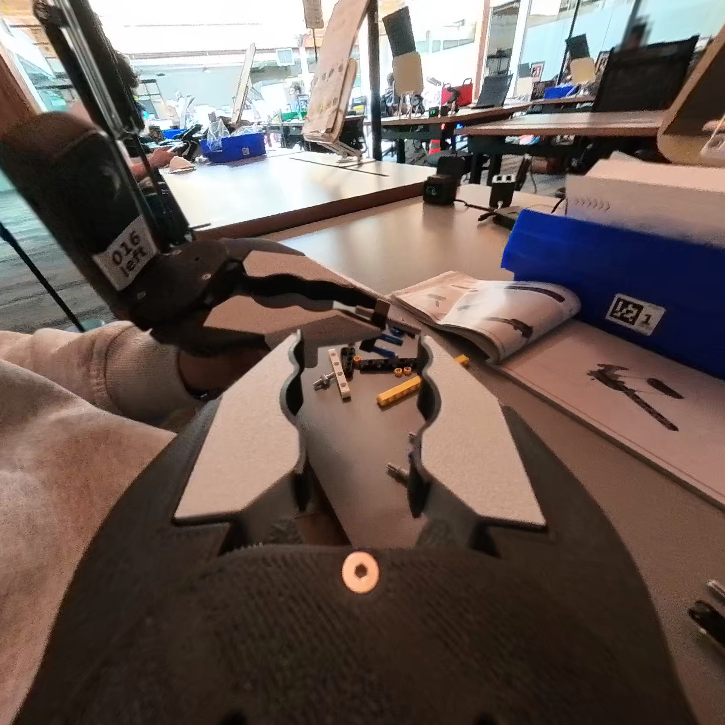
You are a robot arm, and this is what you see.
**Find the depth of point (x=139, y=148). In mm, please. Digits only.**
735

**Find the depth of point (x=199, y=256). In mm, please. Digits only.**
203

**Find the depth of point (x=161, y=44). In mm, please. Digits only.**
3986

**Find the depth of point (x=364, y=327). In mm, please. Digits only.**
170

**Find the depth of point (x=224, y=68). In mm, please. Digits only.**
4353

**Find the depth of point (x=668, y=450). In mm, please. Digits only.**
213

